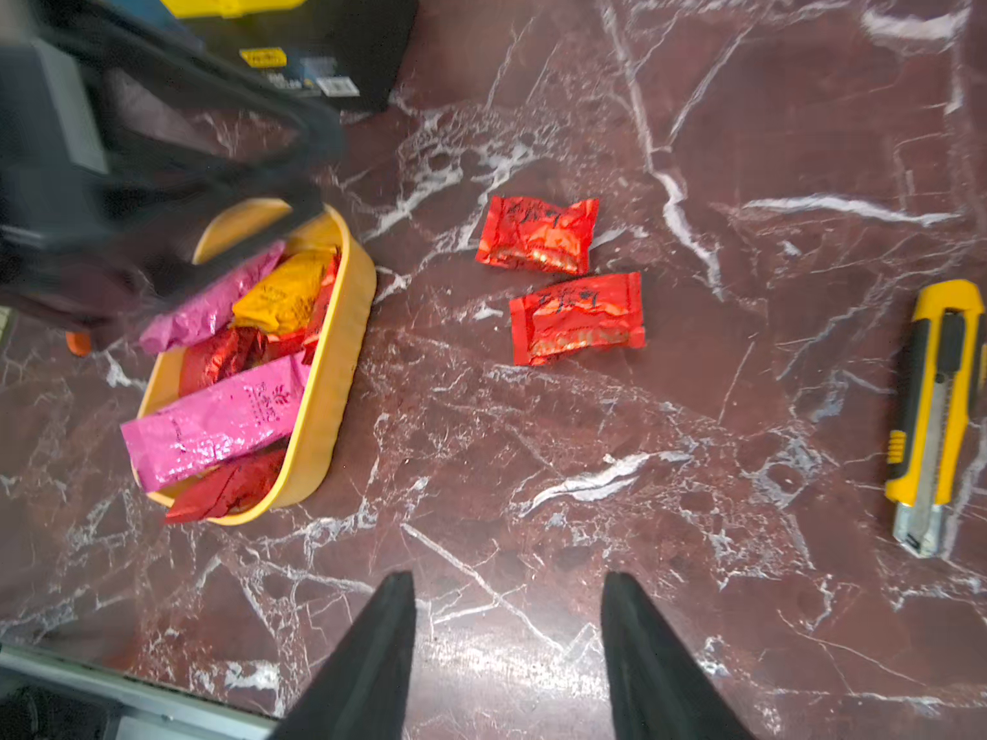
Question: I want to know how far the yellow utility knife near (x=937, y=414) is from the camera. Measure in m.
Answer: 0.257 meters.

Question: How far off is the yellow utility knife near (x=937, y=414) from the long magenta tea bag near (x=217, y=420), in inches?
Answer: 18.9 inches.

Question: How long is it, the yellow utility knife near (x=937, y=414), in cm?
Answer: 15.5 centimeters.

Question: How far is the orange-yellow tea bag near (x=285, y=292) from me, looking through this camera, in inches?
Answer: 14.5 inches.

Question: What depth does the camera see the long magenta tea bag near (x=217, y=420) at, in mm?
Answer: 333 millimeters.

